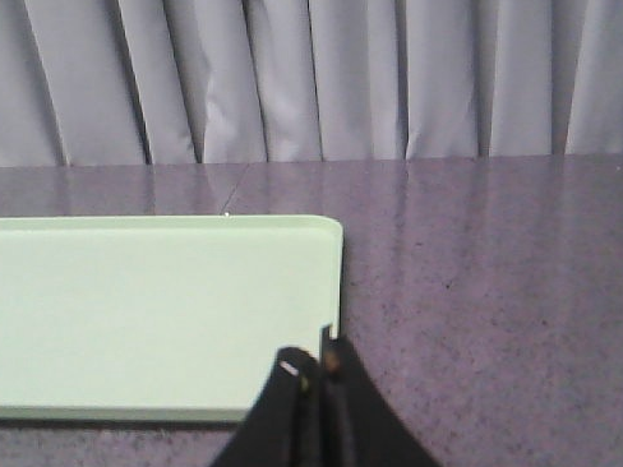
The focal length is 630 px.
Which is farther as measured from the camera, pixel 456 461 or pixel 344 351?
pixel 456 461

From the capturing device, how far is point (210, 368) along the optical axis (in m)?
0.341

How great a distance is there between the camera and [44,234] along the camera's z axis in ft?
1.783

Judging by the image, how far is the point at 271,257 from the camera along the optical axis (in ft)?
1.583

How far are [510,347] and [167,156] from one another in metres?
0.543

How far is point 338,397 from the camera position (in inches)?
3.61

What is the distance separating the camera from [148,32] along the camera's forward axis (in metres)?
0.728

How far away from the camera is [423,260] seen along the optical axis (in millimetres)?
471

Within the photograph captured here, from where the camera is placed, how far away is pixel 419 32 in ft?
2.267

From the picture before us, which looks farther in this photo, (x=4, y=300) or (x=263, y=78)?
(x=263, y=78)

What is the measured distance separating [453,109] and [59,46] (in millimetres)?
465

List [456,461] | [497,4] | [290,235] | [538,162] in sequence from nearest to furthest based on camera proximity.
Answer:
[456,461] < [290,235] < [497,4] < [538,162]

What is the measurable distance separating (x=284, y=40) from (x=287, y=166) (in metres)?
0.146

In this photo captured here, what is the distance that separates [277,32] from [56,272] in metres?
0.393

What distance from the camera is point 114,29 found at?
2.410ft

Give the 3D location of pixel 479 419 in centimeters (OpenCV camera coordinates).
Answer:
(7.8, 8.7, 29.8)

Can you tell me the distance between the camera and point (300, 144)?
2.520ft

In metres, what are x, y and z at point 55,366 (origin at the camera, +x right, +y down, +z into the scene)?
(-0.140, 0.073, 0.346)

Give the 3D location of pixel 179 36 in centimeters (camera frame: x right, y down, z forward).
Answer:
(-15.7, -23.5, 74.4)

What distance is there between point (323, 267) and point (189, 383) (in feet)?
0.525

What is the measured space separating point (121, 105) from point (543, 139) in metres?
0.504

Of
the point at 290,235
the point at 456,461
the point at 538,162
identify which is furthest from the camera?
the point at 538,162

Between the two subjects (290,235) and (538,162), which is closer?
(290,235)
